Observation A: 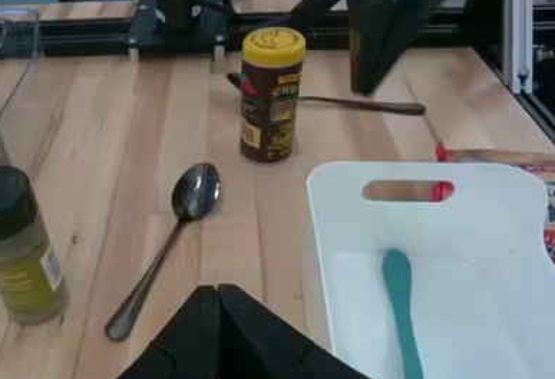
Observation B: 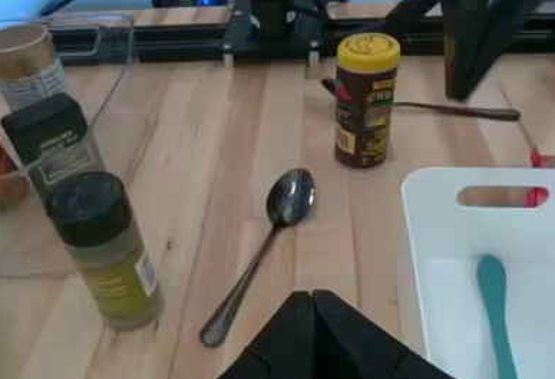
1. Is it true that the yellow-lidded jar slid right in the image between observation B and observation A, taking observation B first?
No.
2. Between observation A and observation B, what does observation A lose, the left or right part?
Left.
